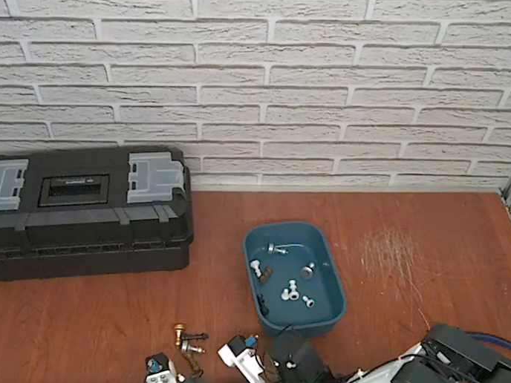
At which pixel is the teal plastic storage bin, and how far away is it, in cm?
(298, 286), 105.7 cm
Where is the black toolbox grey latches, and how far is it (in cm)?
(38, 212), 94.8 cm
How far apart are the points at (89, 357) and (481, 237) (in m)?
0.847
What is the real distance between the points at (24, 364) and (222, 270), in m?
0.409
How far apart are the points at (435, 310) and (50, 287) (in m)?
0.751
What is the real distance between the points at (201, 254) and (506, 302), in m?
0.607
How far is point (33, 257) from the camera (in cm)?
97.9
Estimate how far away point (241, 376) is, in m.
0.846
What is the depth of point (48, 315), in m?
1.025
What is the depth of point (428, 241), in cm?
114.3
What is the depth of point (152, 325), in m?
1.005
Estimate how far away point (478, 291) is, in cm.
106.7
